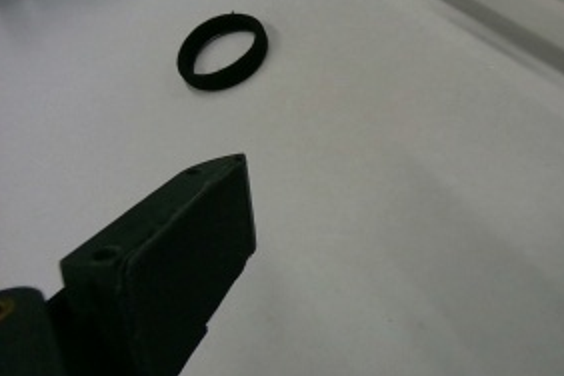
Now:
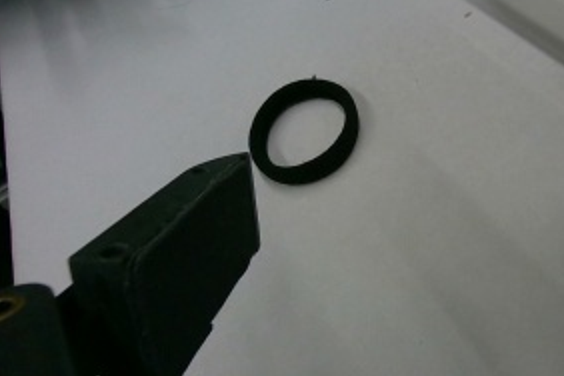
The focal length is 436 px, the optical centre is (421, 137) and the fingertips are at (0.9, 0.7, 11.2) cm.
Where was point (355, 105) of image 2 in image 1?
[264, 31]
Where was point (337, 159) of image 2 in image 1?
[247, 68]
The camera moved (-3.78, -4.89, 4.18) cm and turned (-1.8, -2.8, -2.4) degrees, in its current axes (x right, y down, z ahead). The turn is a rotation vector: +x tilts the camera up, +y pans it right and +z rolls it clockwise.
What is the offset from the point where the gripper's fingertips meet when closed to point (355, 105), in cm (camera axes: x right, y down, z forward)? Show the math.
Same point in image 1: (264, 31)
Lens distortion: small
With the camera's turn undone = (264, 31) rotated by (1.8, 2.8, 2.4) degrees = (291, 12)
Shift in y = 12 - 105 = -93 px
Pixels from centre = 12 - 137 = -125 px
Depth = (focal length × move down - pixels from centre × move ahead) / shift = (436 × (-4.89) - (-125) × 4.18) / (-93) = (-2132.04 - (-522.5)) / (-93) = -1609.54 / (-93) = 17.3 cm
Right of the camera = (x - centre x) × depth / focal length = (355 - 421) × 17.3 / 436 = -2.6 cm
Down from the camera = (y - centre y) × depth / focal length = (105 - 137) × 17.3 / 436 = -1.3 cm
From the fingertips = (right, down, depth) - fingertips = (-2.6, -1.3, 17.3) - (0.9, 0.7, 11.2) = (-3.5, -2.0, 6.1) cm
Between the fingers? no
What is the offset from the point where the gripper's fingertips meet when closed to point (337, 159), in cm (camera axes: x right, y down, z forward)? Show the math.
Same point in image 1: (247, 68)
Lens distortion: small
With the camera's turn undone = (247, 68) rotated by (1.8, 2.8, 2.4) degrees = (274, 49)
Shift in y = 49 - 159 = -110 px
Pixels from centre = 49 - 137 = -88 px
Depth = (focal length × move down - pixels from centre × move ahead) / shift = (436 × (-4.89) - (-88) × 4.18) / (-110) = (-2132.04 - (-367.84)) / (-110) = -1764.2 / (-110) = 16.0 cm
Right of the camera = (x - centre x) × depth / focal length = (337 - 421) × 16.0 / 436 = -3.1 cm
Down from the camera = (y - centre y) × depth / focal length = (159 - 137) × 16.0 / 436 = 0.8 cm
From the fingertips = (right, down, depth) - fingertips = (-3.1, 0.8, 16.0) - (0.9, 0.7, 11.2) = (-4.0, 0.1, 4.8) cm
Between the fingers? no
